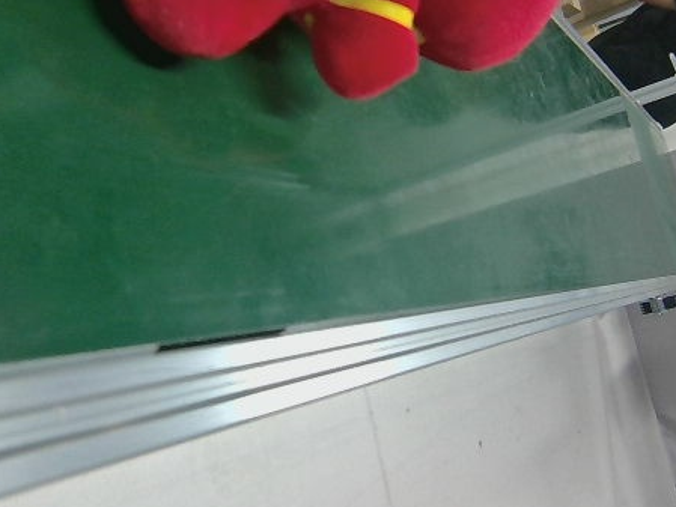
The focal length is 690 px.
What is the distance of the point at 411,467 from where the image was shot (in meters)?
0.636

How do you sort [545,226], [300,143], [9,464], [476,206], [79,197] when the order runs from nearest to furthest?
[9,464]
[79,197]
[300,143]
[476,206]
[545,226]

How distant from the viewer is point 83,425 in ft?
0.429

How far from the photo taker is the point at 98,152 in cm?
14.5

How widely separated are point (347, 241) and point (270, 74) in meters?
0.057

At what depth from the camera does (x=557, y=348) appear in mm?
1098

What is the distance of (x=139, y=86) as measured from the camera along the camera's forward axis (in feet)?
0.526

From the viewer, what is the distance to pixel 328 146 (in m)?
0.230

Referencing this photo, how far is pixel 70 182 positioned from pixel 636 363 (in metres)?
1.623

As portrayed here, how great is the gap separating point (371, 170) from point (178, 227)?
10.6 cm

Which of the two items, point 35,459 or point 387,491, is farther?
point 387,491

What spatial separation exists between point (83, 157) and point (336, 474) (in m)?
0.445

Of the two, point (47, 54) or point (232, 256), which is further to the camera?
point (232, 256)

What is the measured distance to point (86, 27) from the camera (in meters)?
0.151

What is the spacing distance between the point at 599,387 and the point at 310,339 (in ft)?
3.859

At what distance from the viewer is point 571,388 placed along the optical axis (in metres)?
1.104

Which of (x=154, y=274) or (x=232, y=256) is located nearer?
(x=154, y=274)

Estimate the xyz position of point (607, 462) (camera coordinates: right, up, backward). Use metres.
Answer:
(0.449, -0.349, -1.166)

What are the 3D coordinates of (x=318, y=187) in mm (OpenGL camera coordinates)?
(-6, 21, -218)

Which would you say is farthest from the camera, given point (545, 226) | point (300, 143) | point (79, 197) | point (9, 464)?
point (545, 226)

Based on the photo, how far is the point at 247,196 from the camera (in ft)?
0.608

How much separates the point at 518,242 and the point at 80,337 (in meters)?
0.294

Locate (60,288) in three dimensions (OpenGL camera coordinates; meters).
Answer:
(-0.052, -0.007, -0.131)
